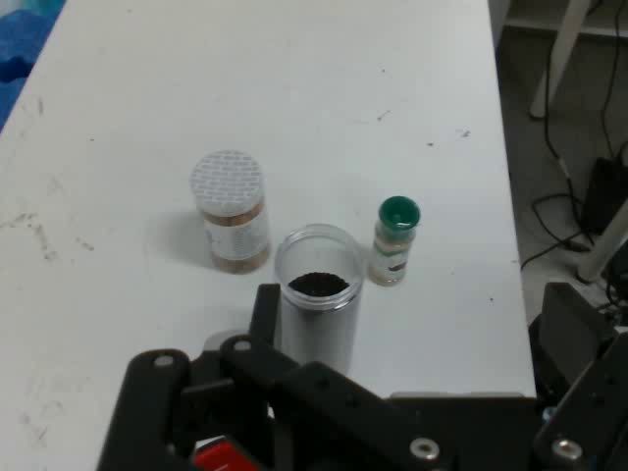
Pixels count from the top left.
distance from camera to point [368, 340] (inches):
22.3
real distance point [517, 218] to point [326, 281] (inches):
39.3
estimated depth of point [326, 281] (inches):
16.5
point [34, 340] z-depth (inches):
22.2
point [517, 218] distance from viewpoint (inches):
51.6
